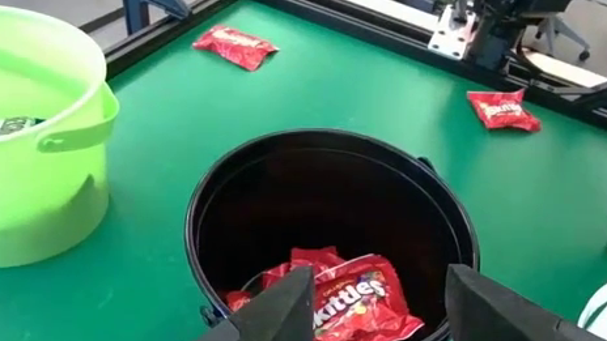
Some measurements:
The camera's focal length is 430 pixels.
The longest measurement of the red candy packet at (226, 41) is around 3 inches.
From the lens, the black bucket at (313, 188) is about 11 inches away.
